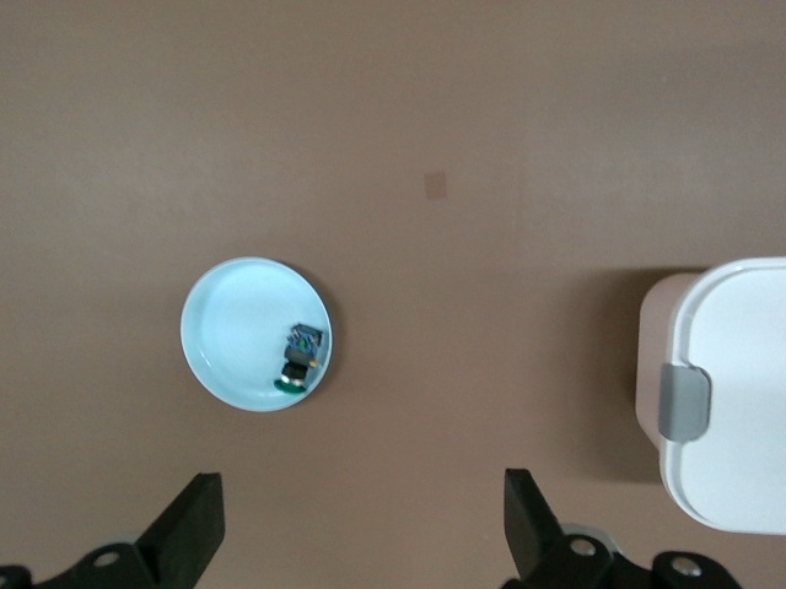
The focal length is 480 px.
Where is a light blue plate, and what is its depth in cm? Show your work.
Pixel: (241, 312)
Edge pixels: (256, 258), (256, 410)
Size in pixels = 410 − 258 = 152 px
True size ≈ 18.4 cm
Depth = focal length × true size ÷ size in pixels = 480 × 18.4 ÷ 152 = 58.1 cm
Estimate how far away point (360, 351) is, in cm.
57.3
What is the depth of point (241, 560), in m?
0.627
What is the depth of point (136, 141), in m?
0.563
